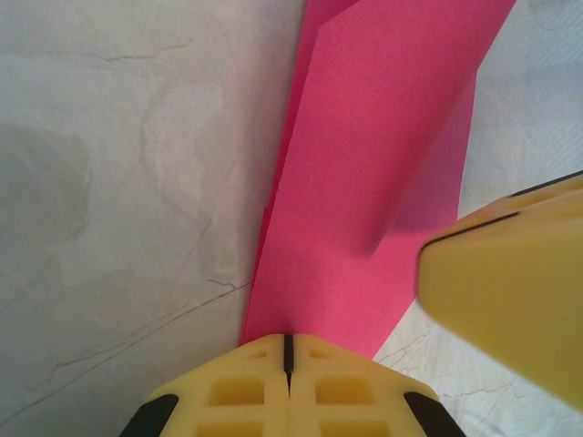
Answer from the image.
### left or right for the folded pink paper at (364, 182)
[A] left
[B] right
B

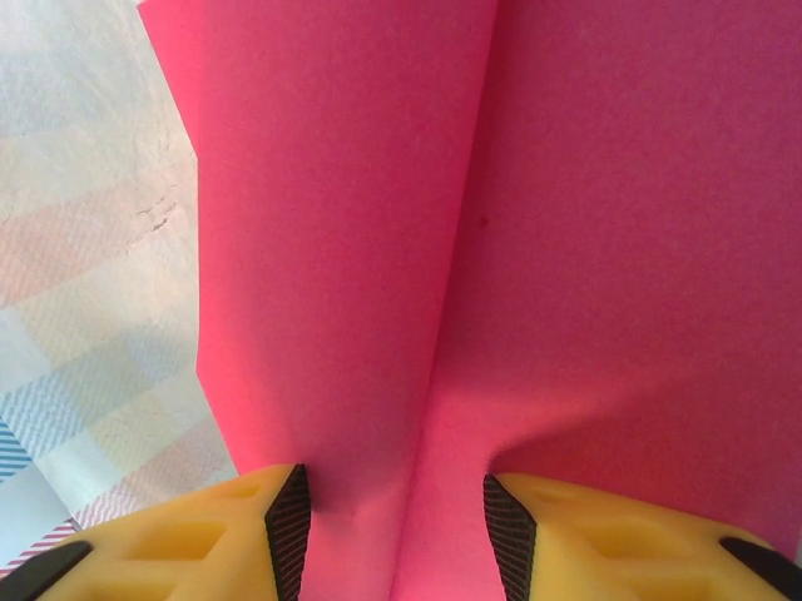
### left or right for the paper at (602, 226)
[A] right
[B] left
A

